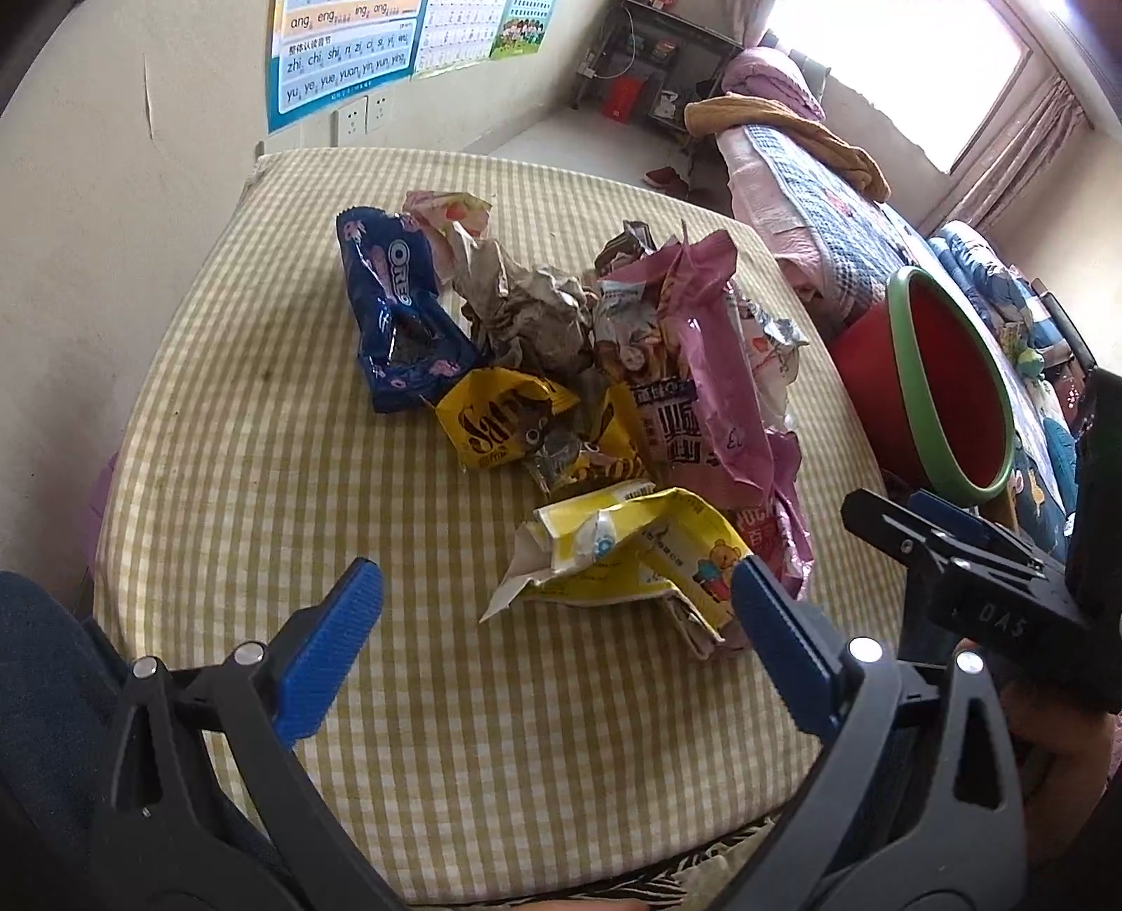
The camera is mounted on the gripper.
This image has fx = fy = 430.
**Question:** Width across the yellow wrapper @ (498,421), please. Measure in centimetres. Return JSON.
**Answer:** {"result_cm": 4.7}

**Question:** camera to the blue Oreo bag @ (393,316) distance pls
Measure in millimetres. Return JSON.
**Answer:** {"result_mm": 214}

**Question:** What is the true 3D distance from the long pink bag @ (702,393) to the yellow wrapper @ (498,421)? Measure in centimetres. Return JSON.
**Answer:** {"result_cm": 9.5}

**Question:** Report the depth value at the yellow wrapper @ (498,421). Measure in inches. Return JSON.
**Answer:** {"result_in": 7.9}

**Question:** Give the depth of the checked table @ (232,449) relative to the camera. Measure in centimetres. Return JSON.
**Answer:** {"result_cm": 16.5}

